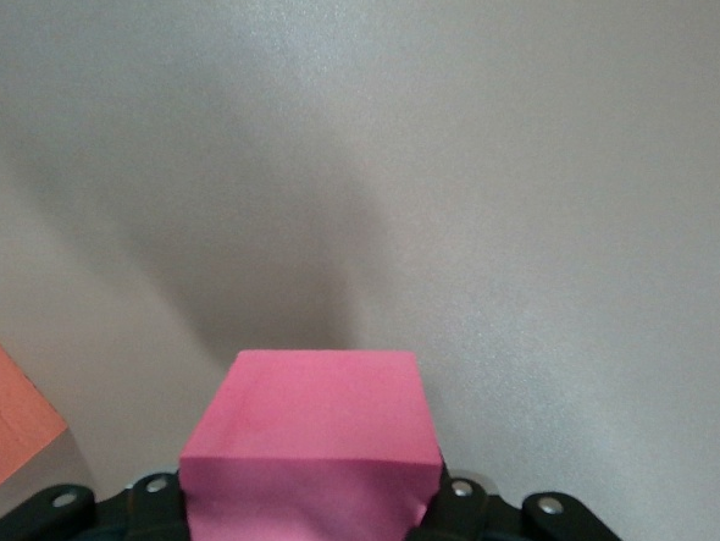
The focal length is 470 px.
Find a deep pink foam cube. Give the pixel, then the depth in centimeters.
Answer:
(311,451), 11.6 centimeters

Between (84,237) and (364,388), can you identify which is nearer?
(364,388)

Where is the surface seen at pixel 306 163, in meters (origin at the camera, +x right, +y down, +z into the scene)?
(-0.023, -0.047, 0.209)

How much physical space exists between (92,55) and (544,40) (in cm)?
19.2

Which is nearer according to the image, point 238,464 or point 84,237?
point 238,464

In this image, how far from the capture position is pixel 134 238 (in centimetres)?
21.6

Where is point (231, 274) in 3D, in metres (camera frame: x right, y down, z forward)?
(-0.060, 0.002, 0.219)

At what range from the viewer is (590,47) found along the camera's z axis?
0.20 m

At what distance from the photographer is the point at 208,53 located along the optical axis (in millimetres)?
201

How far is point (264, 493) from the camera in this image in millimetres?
115

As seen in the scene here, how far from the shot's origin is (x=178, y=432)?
235 mm

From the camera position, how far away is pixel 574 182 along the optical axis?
209 millimetres

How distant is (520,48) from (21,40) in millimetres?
212

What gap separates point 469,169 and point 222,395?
0.14 metres

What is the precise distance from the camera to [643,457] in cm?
23.4

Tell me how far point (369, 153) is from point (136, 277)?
123mm

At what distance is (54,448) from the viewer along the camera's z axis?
0.781 feet
